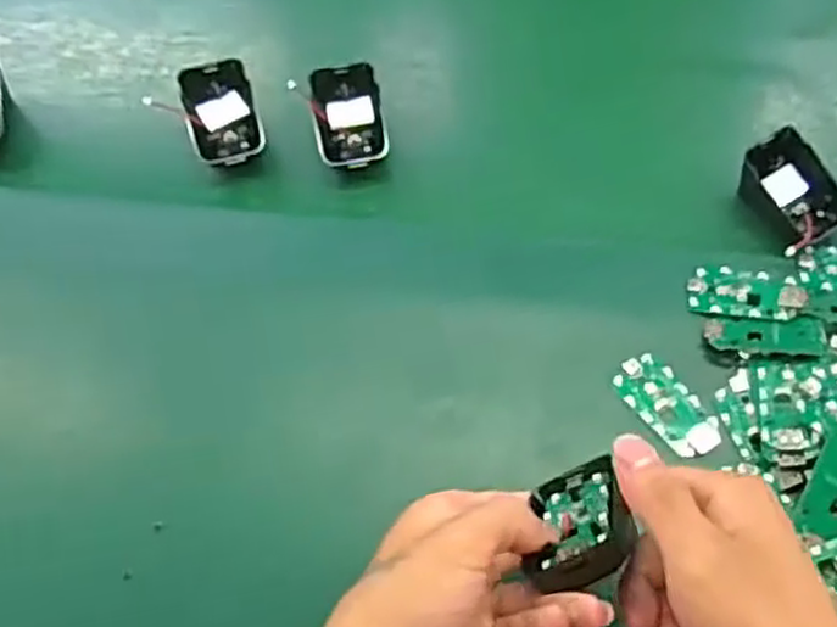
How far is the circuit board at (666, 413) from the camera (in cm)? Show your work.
Endpoints: (625, 360), (710, 453)
Real size: about 6.8 cm
Size in pixels = sqrt((710 - 625)^2 + (453 - 360)^2) = 126 px
Focal length: about 880 px
Depth = focal length * real size / size in pixels = 880 * 6.8 / 126 = 47.5 cm
